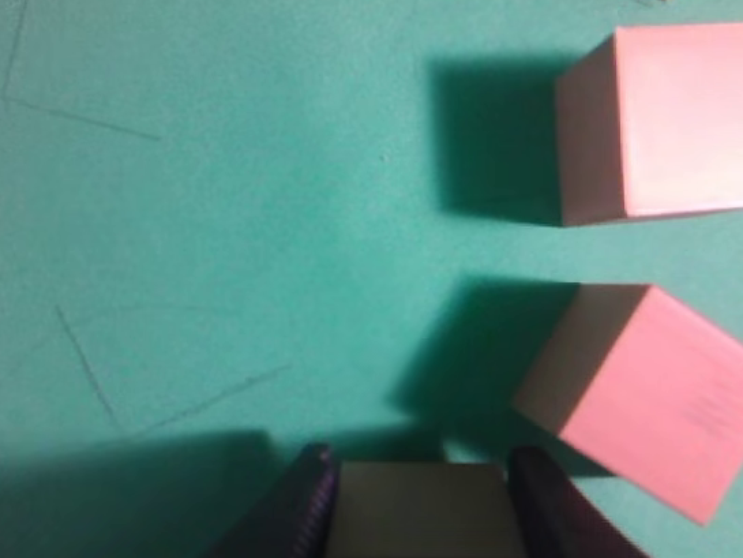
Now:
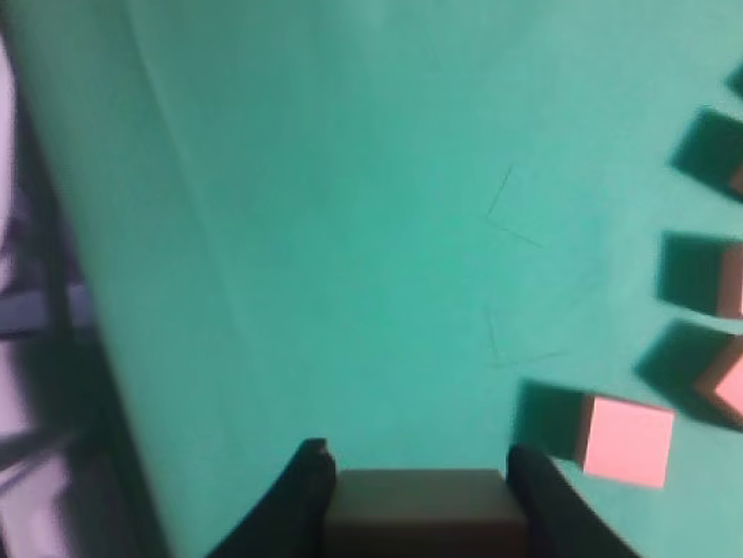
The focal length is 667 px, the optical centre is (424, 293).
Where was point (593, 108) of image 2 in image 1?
out of view
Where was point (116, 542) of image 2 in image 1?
out of view
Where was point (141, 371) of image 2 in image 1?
out of view
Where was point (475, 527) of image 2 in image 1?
on the gripper
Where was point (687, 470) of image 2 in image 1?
hidden
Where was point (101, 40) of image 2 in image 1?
out of view
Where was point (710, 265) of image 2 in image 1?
[538, 113]
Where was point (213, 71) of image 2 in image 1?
out of view
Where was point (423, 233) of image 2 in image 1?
out of view
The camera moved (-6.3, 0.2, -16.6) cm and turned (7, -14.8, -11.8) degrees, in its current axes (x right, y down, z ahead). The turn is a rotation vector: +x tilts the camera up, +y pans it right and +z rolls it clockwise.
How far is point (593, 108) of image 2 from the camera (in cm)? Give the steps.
Same point in image 1: out of view, so can't triangulate
Depth by eye ≈ 31.0 cm
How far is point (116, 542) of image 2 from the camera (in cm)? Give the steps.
Same point in image 1: out of view, so can't triangulate
Depth by eye ≈ 32.0 cm
